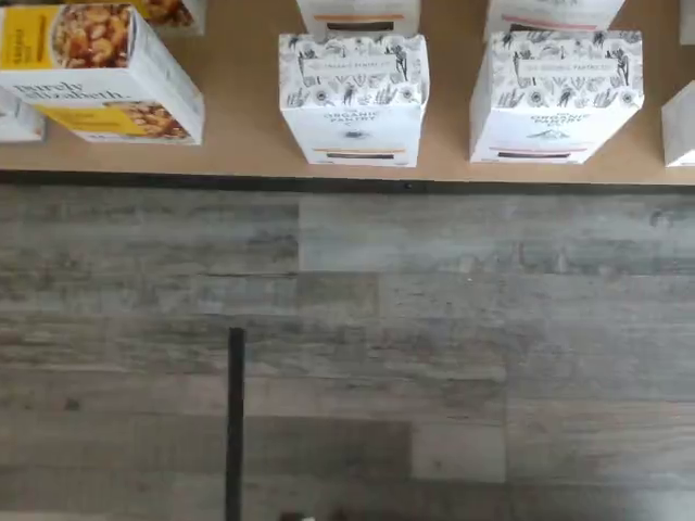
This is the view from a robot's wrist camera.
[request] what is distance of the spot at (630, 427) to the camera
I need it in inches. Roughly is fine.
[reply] 29 in
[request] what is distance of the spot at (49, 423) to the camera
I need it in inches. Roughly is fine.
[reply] 31 in
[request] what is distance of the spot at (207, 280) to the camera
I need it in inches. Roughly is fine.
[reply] 31 in
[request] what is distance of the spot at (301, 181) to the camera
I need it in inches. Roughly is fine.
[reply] 31 in
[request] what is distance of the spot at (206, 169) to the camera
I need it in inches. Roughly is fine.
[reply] 29 in
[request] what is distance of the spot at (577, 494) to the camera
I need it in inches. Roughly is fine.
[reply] 29 in
